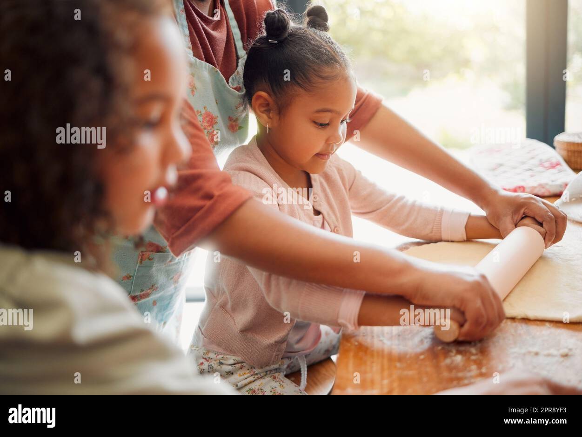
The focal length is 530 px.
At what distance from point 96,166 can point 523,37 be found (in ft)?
6.83

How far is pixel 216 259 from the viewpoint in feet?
3.55

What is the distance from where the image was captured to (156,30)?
506 mm

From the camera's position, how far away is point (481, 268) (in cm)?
99

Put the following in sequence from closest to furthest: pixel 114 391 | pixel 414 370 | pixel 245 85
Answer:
1. pixel 114 391
2. pixel 414 370
3. pixel 245 85

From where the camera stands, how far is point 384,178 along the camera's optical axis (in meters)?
2.44

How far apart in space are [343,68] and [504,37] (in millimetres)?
1333

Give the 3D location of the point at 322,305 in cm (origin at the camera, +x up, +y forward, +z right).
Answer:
(-14, 84, 5)

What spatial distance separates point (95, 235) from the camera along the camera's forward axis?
0.57 meters

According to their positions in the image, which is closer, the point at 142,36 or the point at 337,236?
the point at 142,36

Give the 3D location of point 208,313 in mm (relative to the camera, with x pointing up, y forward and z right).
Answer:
(-200, 1126, -175)

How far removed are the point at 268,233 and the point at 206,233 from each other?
0.30ft

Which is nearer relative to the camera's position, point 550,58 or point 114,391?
point 114,391

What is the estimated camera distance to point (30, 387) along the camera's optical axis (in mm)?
439

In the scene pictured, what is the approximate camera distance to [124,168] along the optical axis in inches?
19.9

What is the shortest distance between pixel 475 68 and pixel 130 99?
1.98m

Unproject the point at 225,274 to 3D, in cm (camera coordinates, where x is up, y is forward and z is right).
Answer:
(-11, 107, -13)

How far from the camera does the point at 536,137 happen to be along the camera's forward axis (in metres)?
2.23

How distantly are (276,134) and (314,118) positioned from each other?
0.31 ft

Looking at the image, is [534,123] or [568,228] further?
[534,123]

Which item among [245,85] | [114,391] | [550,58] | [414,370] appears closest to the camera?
[114,391]

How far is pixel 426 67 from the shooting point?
2183 mm
